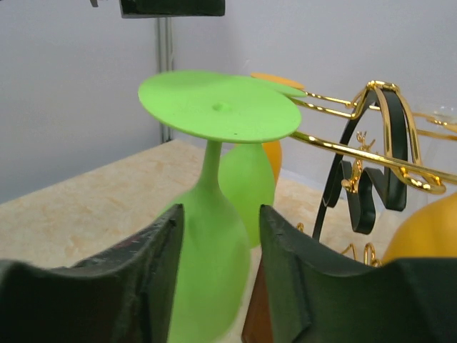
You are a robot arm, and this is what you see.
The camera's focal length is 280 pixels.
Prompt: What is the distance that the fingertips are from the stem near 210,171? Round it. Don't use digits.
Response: two centimetres

